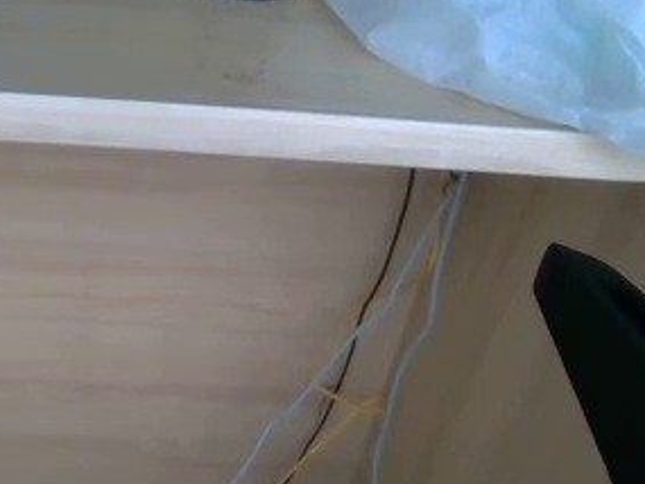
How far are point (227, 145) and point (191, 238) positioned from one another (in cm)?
57.7

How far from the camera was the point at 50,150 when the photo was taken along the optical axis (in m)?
0.740

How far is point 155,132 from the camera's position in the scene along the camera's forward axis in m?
0.261

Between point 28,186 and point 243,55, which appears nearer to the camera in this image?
point 243,55

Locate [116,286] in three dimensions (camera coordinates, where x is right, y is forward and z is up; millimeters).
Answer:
(-246, 849, -54)

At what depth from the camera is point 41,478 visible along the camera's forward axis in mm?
1010

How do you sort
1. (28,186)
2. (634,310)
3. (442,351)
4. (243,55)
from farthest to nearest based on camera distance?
(442,351), (28,186), (243,55), (634,310)

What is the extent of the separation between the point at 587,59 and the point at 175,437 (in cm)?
85.2

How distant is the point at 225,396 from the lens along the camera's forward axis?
978 mm

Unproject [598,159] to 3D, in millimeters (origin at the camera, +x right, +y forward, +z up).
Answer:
(99, 293, 29)

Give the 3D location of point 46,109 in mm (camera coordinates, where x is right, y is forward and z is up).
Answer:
(-97, 250, 46)

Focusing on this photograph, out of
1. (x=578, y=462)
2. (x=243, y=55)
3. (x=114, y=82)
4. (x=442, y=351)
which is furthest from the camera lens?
(x=442, y=351)

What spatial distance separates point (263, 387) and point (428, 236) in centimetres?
30.4

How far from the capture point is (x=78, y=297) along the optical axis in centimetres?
84.6

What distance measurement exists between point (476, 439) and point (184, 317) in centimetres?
36.4

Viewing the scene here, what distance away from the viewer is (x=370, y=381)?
0.995 meters

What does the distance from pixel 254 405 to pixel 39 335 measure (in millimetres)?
309

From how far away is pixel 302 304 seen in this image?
913mm

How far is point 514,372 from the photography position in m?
0.718

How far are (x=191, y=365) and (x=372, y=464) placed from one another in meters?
0.307

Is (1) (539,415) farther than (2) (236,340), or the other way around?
(2) (236,340)

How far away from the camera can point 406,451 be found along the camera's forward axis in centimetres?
93.4
